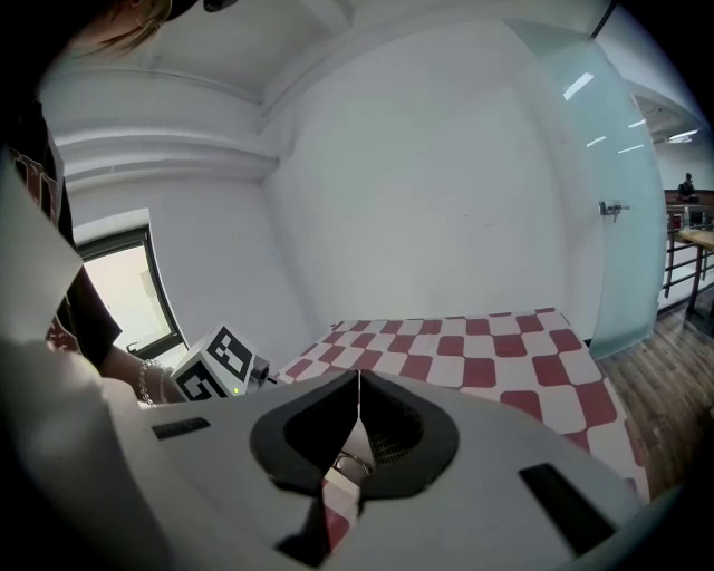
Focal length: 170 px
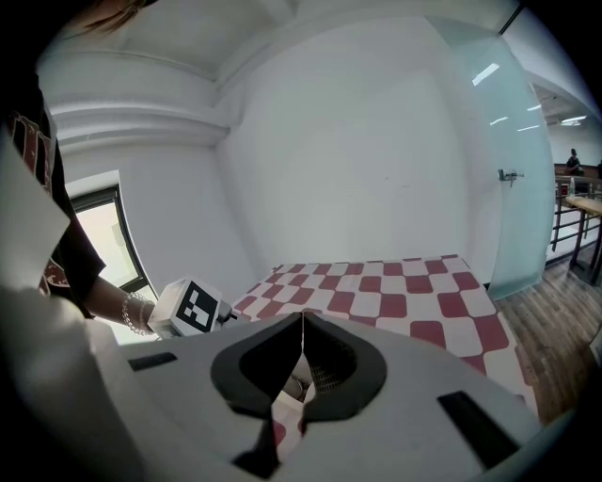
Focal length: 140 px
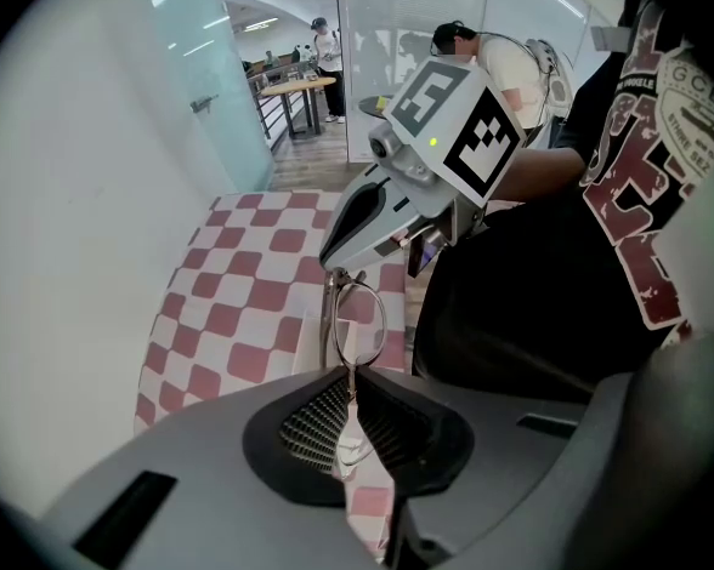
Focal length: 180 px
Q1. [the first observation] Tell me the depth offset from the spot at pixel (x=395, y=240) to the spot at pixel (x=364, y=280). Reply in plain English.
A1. 201 mm.

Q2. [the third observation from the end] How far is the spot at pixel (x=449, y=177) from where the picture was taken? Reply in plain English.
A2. That's 776 mm.

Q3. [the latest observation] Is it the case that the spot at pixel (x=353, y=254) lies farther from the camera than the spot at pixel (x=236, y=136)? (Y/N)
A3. N

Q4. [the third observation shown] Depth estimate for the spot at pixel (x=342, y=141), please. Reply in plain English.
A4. Depth: 2132 mm.

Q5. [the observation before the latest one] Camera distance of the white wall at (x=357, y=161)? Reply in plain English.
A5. Estimated at 864 mm.

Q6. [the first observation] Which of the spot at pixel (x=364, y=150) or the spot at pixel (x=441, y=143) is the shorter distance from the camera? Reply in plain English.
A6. The spot at pixel (x=441, y=143), by the look of it.

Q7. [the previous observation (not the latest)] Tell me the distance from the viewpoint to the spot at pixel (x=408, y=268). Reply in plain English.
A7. Approximately 401 mm.

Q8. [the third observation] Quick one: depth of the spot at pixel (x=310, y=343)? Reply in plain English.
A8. Looks like 275 mm.

